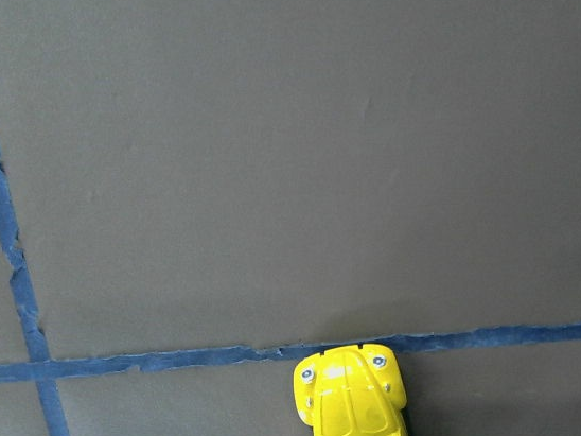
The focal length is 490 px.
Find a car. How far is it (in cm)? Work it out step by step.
Location: (349, 389)
Edge pixels: (312, 430), (402, 411)
Apparent size = sqrt((402 - 312)**2 + (430 - 411)**2) = 92 px
Real size ~ 3.8 cm
Depth = focal length * real size / apparent size = 490 * 3.8 / 92 = 20.2 cm
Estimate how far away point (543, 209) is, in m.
0.212
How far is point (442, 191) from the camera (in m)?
0.212
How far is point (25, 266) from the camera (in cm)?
22.6
